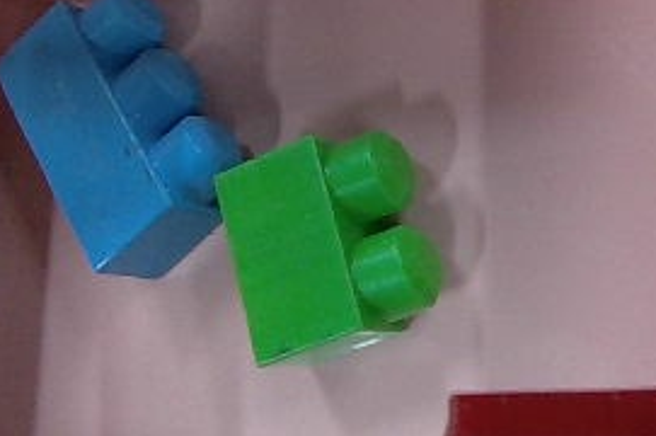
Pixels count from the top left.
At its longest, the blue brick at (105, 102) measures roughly 10.0cm.
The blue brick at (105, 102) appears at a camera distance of 38.6cm.
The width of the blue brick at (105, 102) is 6.0cm.
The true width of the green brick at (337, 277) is 5.4cm.
